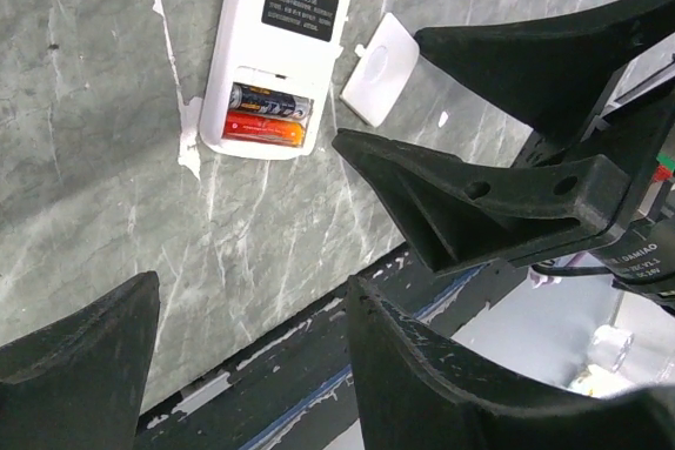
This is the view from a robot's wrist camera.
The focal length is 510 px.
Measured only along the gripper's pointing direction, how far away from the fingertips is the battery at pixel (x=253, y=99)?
Projected onto the approach axis, the distance from the fingertips to the battery at pixel (x=253, y=99) comes to 8.3 cm.
